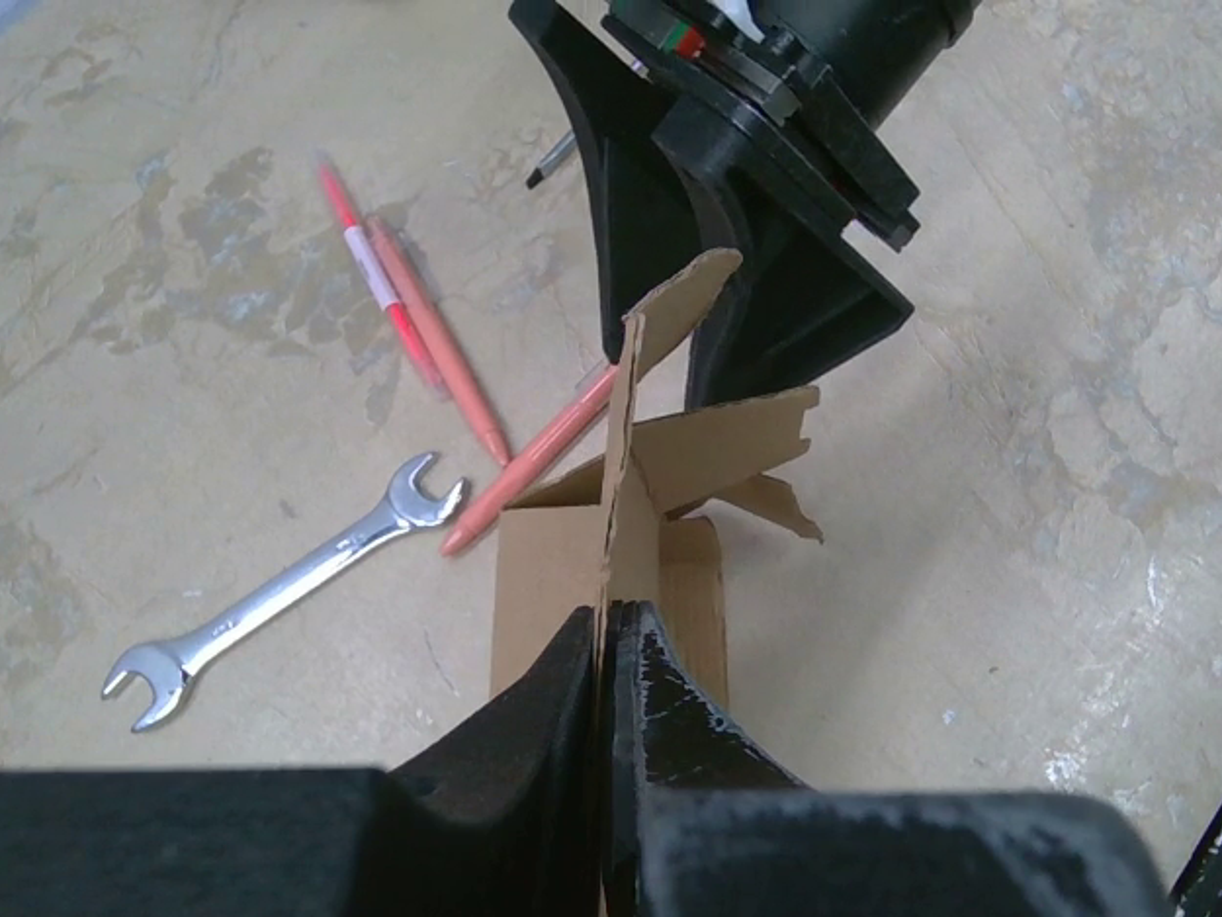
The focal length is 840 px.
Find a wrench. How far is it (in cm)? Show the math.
Position in the image: (169, 659)
Endpoints: (148, 684), (425, 497)
Apparent size = sqrt((425 - 148)**2 + (684 - 497)**2) = 334 px
Actual size ~ 13.7 cm
Depth = focal length * actual size / apparent size = 840 * 13.7 / 334 = 34.5 cm
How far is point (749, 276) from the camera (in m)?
0.218
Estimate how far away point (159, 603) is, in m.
0.362
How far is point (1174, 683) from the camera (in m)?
0.324
